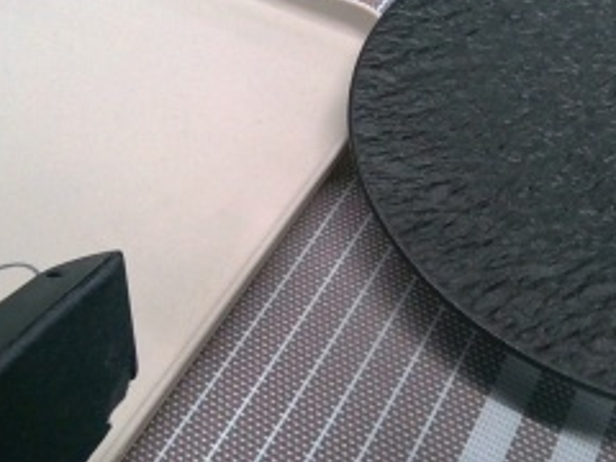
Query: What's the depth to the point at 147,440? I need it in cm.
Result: 17.1
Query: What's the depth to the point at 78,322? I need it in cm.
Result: 7.6
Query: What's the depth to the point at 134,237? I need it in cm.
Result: 20.8
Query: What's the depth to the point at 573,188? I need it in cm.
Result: 18.5
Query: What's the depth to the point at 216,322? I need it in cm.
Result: 17.6
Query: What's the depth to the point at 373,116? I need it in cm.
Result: 19.7
